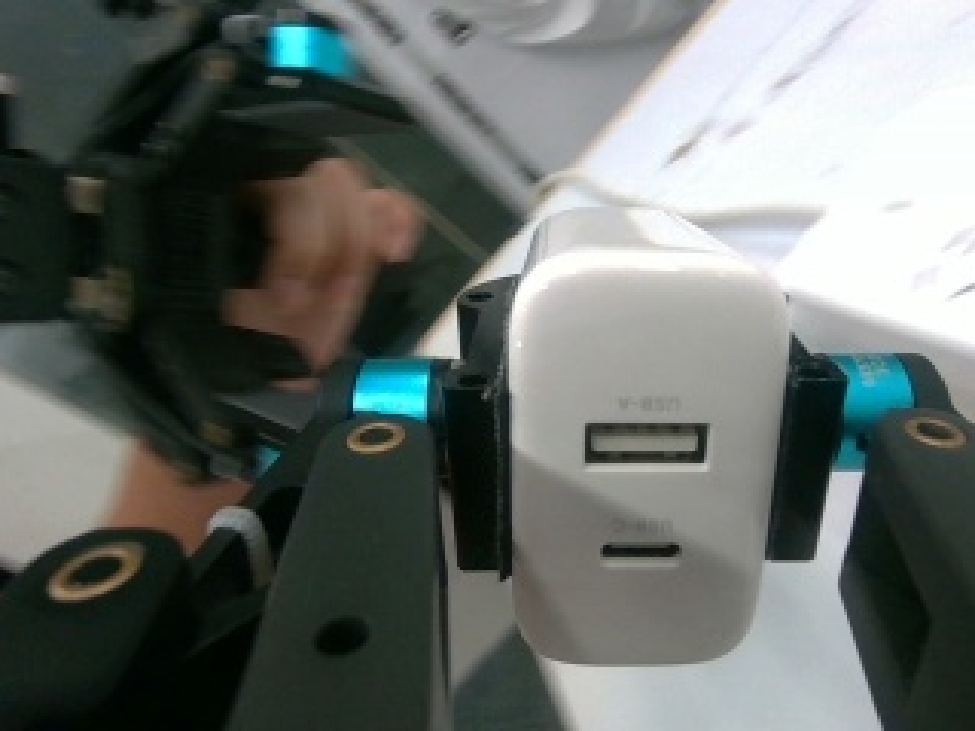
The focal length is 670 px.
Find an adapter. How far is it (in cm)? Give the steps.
Location: (647, 342)
Endpoints: (513, 435), (778, 435)
Size in pixels = 778 − 513 = 265 px
Actual size ≈ 3.2 cm
Depth = focal length × actual size ÷ size in pixels = 670 × 3.2 ÷ 265 = 8.1 cm
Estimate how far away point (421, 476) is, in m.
0.068
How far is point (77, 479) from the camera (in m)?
2.306
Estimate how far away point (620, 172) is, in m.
0.475
